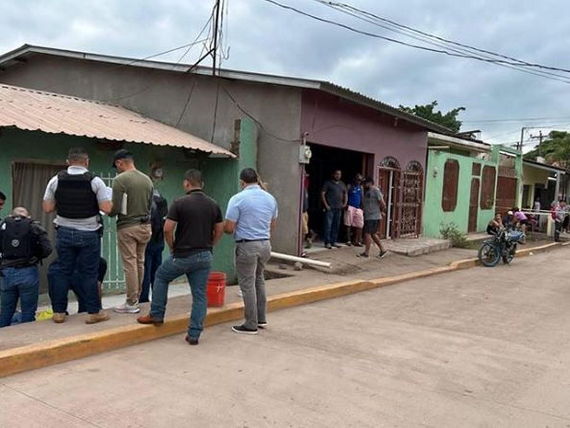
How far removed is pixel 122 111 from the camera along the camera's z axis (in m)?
11.2

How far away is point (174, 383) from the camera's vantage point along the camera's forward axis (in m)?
4.47

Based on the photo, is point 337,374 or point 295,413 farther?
point 337,374

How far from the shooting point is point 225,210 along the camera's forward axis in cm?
1035

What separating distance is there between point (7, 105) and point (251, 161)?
4215 millimetres

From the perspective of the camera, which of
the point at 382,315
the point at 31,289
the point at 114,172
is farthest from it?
the point at 114,172

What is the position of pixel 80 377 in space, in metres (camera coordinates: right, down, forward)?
(-1.70, 1.36, 4.58)

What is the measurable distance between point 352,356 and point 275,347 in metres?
0.79

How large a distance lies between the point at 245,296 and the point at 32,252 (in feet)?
7.49

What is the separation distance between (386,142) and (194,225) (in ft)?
29.9

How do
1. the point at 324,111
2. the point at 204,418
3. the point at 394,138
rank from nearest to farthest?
the point at 204,418 < the point at 324,111 < the point at 394,138

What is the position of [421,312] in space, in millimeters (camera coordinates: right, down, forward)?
(1902, 1377, 7730)

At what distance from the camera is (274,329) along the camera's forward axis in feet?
21.1

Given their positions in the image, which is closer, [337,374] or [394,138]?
[337,374]

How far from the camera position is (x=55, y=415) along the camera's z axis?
380 cm

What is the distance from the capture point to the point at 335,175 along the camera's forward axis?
39.9 feet

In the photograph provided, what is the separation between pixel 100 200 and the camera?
5.53m

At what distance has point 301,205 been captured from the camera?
415 inches

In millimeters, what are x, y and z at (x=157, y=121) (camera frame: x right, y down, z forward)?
(-2616, -1902, 11391)

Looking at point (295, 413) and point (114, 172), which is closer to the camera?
point (295, 413)

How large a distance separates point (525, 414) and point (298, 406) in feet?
5.59

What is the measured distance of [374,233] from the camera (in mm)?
11555

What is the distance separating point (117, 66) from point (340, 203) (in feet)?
19.0
